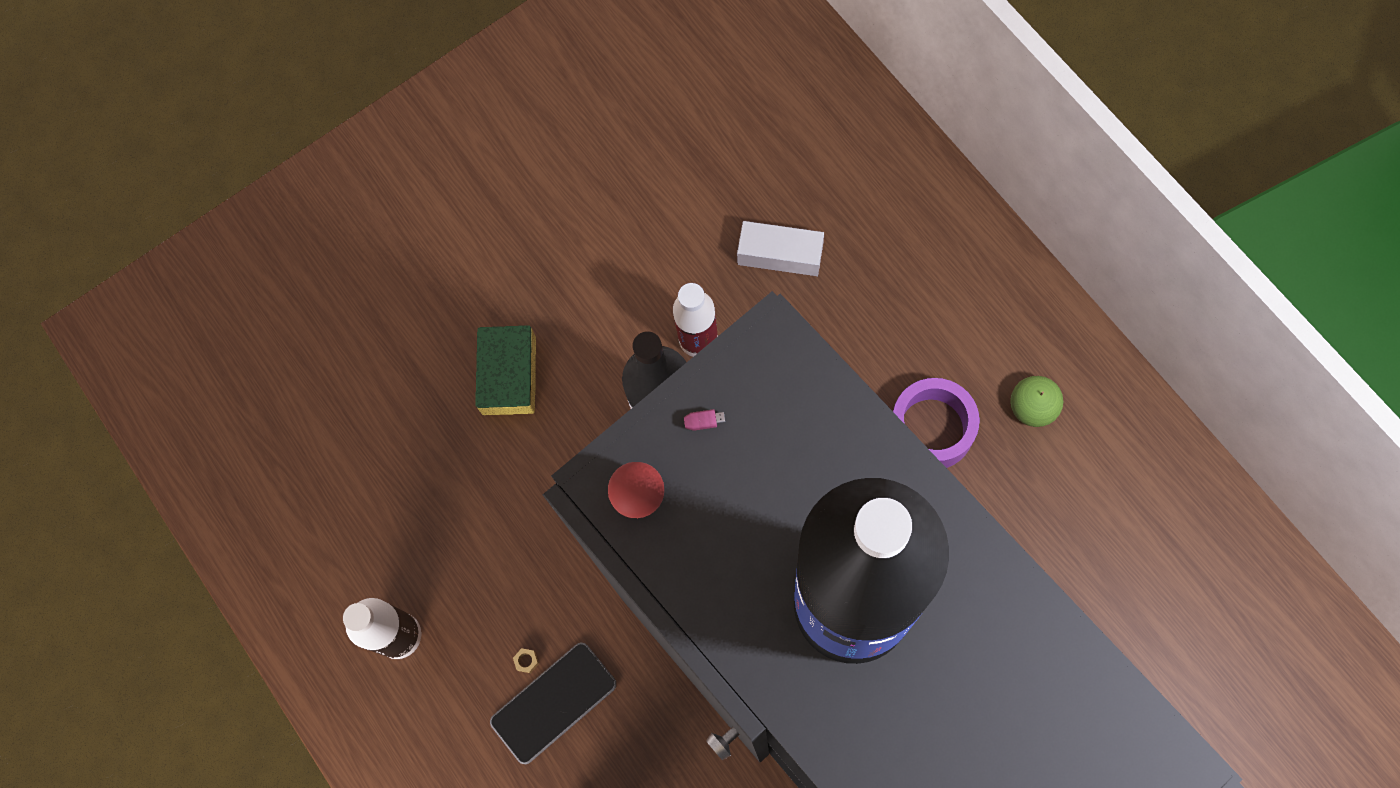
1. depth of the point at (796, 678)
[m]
Approximately 1.02 metres
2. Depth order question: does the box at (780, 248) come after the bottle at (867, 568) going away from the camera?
Yes
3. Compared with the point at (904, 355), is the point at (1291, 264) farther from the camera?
Yes
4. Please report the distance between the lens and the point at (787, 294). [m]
Approximately 1.75 metres
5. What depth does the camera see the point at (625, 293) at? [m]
Approximately 1.76 metres
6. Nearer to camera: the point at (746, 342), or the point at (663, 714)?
The point at (746, 342)
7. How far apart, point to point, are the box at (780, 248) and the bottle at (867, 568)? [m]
Approximately 1.00 metres
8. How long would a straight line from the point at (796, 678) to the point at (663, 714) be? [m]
Approximately 0.62 metres
